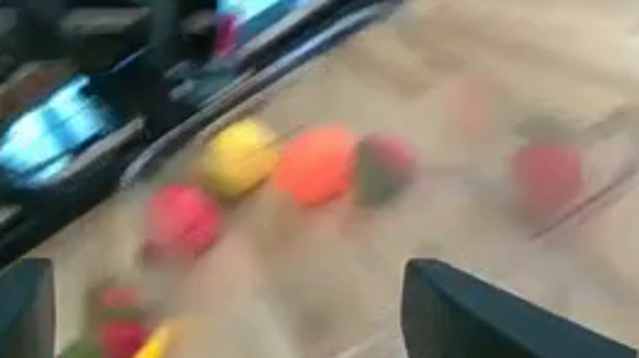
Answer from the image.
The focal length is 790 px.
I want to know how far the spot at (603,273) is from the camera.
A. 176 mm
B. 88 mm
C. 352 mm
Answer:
C.
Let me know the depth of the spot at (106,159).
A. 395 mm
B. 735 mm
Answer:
B.
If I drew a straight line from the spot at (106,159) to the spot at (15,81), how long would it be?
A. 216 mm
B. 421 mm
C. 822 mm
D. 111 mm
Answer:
A.
